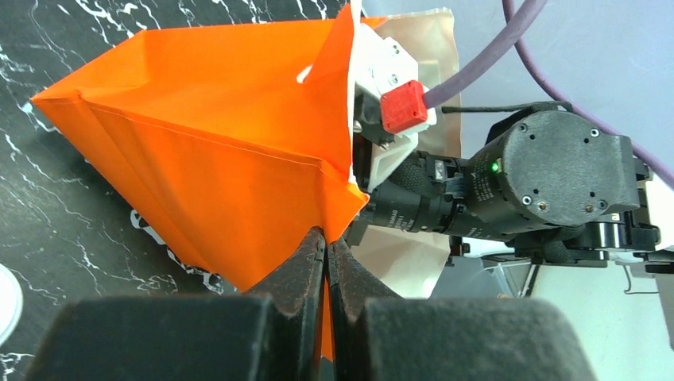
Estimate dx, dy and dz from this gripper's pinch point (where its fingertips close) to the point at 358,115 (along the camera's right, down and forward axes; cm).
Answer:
(1.5, -5.5, 1.4)

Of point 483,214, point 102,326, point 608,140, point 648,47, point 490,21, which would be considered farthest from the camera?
point 490,21

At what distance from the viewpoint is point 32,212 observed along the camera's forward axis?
0.299 m

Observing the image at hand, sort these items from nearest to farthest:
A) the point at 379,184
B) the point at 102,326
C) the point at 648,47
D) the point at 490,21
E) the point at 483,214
1. the point at 102,326
2. the point at 483,214
3. the point at 379,184
4. the point at 648,47
5. the point at 490,21

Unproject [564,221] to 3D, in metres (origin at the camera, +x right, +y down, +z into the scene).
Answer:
(0.107, 0.013, 0.156)

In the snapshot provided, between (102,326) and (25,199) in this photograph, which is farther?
(25,199)

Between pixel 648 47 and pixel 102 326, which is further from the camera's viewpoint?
pixel 648 47

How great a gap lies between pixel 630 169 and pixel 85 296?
41.6 cm

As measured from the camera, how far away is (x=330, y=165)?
5.25 inches

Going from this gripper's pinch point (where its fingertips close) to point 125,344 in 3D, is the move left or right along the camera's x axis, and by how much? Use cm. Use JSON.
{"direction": "left", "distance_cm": 1.6}

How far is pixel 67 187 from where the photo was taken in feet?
1.044

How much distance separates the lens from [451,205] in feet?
0.737

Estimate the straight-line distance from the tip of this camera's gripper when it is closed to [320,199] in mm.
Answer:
18

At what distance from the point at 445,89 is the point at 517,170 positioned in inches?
2.22

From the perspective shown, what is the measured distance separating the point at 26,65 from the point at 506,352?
0.427 metres

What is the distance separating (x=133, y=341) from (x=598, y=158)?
196mm

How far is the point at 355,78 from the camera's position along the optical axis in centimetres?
14.8

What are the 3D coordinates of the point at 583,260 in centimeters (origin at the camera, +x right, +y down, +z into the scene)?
(16.9, 4.5, 22.6)

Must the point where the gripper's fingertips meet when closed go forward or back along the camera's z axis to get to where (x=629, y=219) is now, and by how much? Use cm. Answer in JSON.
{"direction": "forward", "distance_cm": 7.7}

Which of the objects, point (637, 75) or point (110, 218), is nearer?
point (110, 218)

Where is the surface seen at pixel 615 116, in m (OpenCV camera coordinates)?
(0.462, -0.126, 0.550)

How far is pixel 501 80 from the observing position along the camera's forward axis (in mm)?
616

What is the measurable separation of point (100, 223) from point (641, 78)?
73.5 cm

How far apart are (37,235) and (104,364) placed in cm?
36.2

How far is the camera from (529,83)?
0.594 metres

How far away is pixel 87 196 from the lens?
1.074 ft

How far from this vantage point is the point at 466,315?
0.032m
